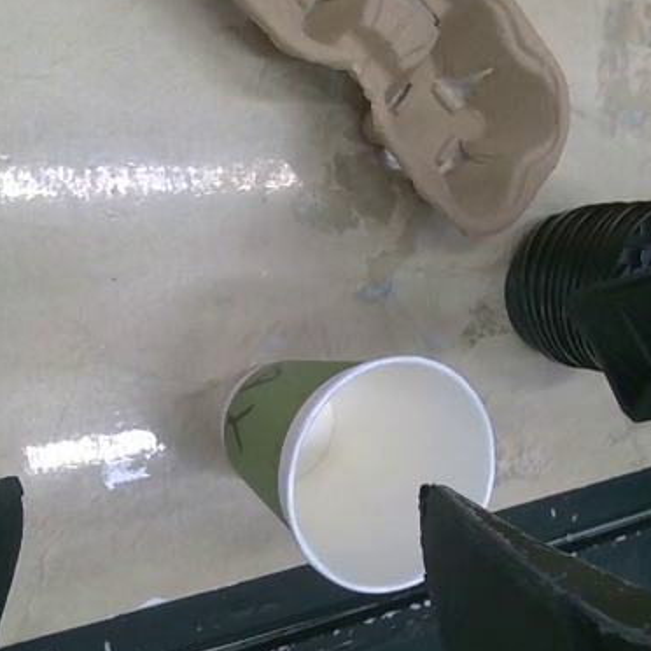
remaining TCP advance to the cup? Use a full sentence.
Along the gripper's pointing direction, the cup lies ahead of the fingertips by 133mm.
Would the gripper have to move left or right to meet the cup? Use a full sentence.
Aligning the TCP with the cup requires a shift to the right.
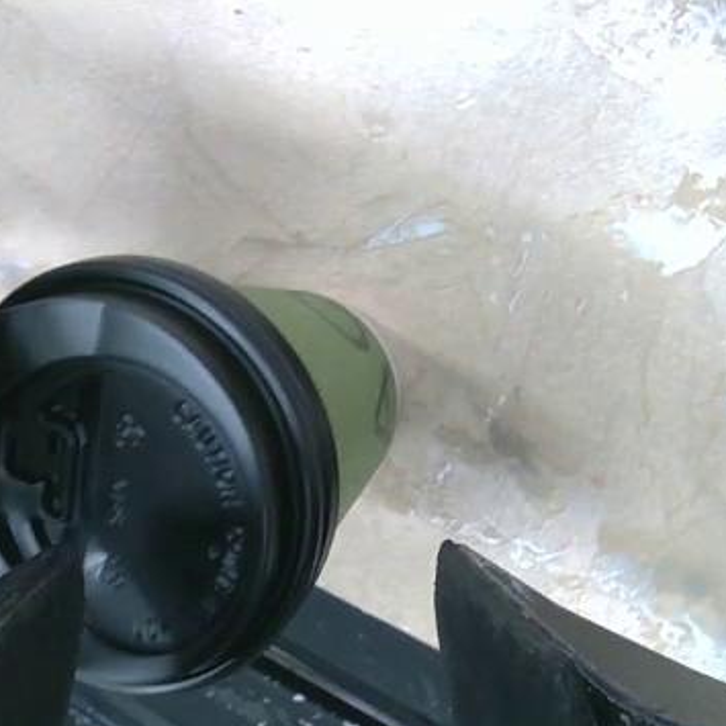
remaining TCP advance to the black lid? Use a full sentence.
Along the gripper's pointing direction, the black lid lies ahead of the fingertips by 17mm.
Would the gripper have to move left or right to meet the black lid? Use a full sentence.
Aligning the TCP with the black lid requires a shift to the left.
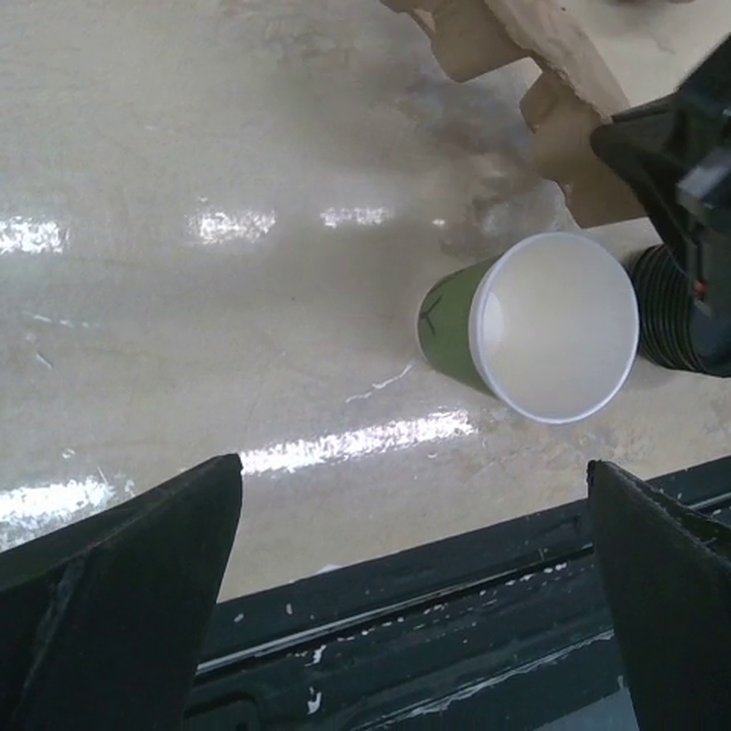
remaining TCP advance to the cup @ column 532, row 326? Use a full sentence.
Along the gripper's pointing direction, the cup @ column 532, row 326 lies ahead of the fingertips by 172mm.
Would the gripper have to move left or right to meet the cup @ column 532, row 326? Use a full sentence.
Aligning the TCP with the cup @ column 532, row 326 requires a shift to the right.
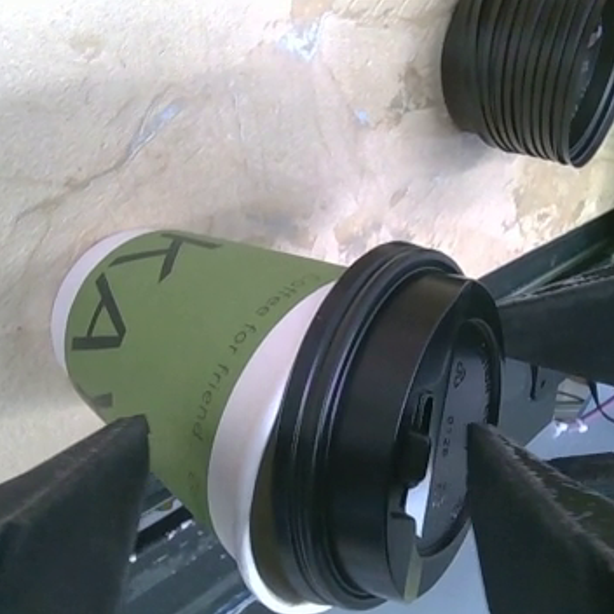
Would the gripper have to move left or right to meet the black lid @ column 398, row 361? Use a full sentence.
Aligning the TCP with the black lid @ column 398, row 361 requires a shift to the right.
